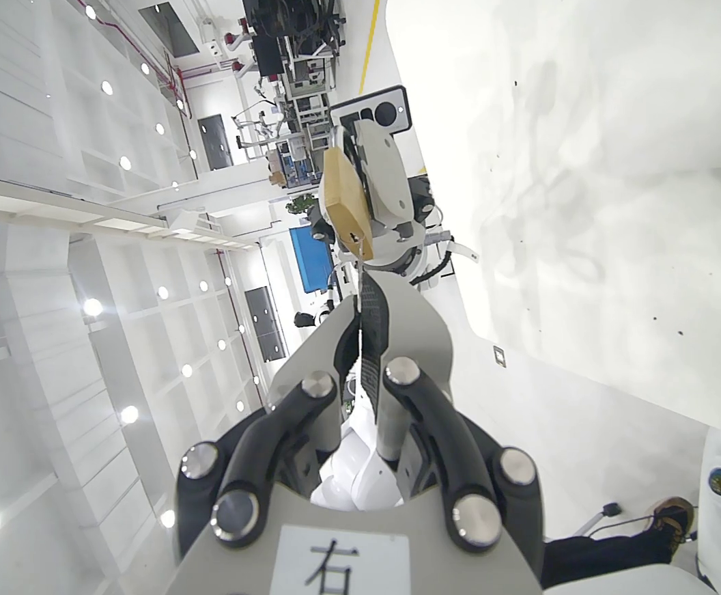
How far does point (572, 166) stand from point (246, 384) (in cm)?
681.7

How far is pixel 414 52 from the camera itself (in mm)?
488

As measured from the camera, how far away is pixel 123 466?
3380 millimetres

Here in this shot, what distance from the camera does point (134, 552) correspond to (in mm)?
3153

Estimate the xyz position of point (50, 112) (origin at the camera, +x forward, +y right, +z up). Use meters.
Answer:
(3.232, -3.390, 2.037)

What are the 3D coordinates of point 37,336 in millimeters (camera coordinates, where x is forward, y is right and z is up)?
(2826, -3024, -370)

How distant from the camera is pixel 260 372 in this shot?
21.645ft

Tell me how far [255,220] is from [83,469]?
4.706 m

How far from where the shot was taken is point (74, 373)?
3.105m

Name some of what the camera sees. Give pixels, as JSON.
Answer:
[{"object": "key", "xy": [359, 273]}]

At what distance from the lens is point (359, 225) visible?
0.481 ft

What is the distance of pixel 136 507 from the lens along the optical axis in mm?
3387

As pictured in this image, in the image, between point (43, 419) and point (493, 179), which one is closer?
point (493, 179)

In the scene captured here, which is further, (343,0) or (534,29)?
(343,0)

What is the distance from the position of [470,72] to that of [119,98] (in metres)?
6.069

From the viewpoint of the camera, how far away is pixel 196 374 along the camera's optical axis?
5095 millimetres

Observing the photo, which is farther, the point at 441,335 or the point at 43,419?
the point at 43,419

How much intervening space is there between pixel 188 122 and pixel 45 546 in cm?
673.8
